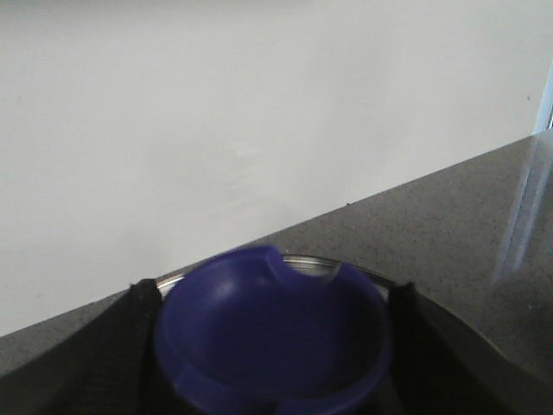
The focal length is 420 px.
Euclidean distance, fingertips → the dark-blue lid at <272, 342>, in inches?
0.3

